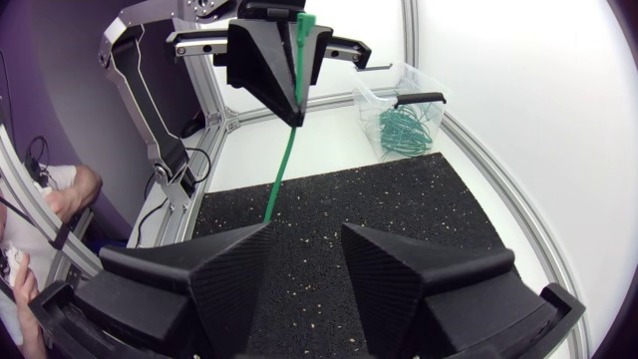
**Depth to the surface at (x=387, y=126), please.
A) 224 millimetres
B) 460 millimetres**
B) 460 millimetres

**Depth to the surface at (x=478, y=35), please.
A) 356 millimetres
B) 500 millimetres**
A) 356 millimetres

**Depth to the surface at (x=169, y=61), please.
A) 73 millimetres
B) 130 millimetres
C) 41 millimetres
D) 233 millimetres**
B) 130 millimetres

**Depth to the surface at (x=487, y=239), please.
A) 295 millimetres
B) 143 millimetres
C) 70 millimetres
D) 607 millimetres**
A) 295 millimetres

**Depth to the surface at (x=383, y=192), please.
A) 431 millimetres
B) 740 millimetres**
A) 431 millimetres

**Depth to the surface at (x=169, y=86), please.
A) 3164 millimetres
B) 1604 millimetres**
B) 1604 millimetres

